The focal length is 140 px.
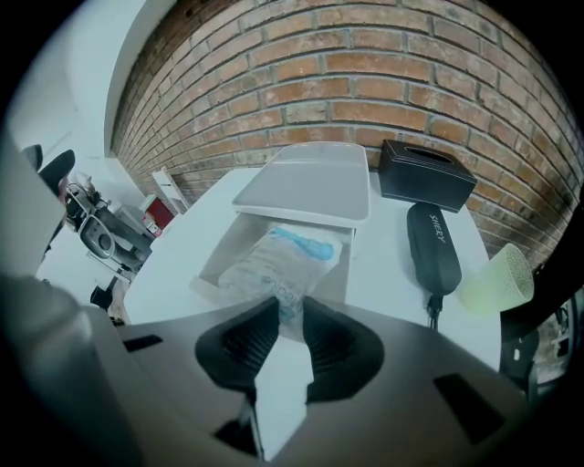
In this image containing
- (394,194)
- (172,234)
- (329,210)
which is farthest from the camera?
(172,234)

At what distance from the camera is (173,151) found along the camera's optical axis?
54.8 centimetres

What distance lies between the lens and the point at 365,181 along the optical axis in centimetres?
18.2

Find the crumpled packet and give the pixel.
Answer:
[279, 265]

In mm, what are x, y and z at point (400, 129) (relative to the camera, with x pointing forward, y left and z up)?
(226, -254, 240)

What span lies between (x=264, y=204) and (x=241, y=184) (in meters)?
0.287

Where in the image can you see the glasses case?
(432, 242)

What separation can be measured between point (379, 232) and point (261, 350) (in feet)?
0.778

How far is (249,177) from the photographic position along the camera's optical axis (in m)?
0.438

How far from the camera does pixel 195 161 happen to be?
0.559 meters

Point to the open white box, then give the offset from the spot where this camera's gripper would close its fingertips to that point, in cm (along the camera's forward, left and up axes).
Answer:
(214, 259), offset (5.5, 9.1, 1.7)

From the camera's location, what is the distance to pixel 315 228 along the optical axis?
0.166 metres

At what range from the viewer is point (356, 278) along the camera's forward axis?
177 mm

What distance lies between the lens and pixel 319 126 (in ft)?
0.990

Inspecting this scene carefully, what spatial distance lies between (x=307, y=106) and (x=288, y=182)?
24.6cm

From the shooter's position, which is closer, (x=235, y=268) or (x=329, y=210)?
(x=235, y=268)

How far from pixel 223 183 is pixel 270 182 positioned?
321 mm

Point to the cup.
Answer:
(497, 279)

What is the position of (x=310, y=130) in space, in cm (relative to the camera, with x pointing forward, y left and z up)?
(31.9, -5.1, 26.9)

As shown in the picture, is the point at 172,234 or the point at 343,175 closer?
the point at 343,175

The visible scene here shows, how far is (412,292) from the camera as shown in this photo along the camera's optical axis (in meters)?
0.144
